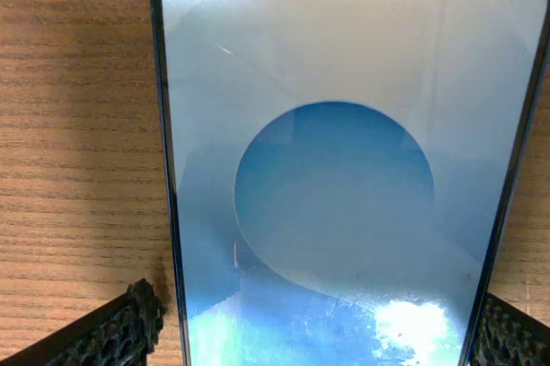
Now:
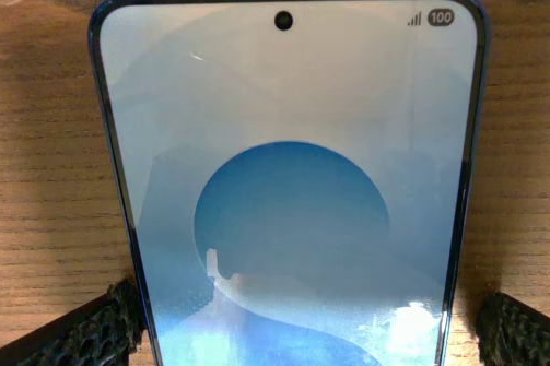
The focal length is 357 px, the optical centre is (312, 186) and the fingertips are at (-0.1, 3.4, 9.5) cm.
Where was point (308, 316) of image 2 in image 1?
[338, 298]
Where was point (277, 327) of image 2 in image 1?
[306, 309]
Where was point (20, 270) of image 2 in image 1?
[65, 255]
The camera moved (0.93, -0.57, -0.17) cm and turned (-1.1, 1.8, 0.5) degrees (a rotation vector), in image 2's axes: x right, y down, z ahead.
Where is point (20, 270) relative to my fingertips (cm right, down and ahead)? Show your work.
Match in image 1: (65, 255)
Lens distortion: small
Without the rotation = (65, 255) rotated by (1.1, -1.8, -0.5) degrees = (50, 252)
Disparity in x = 50 - 20 = 30 px
Pixels from centre = 50 - 312 = -262 px
Depth = (focal length × move right - pixels from centre × move ahead) / disparity = (357 × 0.93 - (-262) × (-0.17)) / 30 = (332.01 - 44.54) / 30 = 287.47 / 30 = 9.6 cm
Right of the camera ≈ -8.0 cm
Down from the camera ≈ 2.3 cm
From the fingertips = (right, down, depth) - fingertips = (-8.0, 2.3, 9.6) - (-0.1, 3.4, 9.5) = (-7.9, -1.1, 0.1) cm
Is that point where the fingertips would close? no
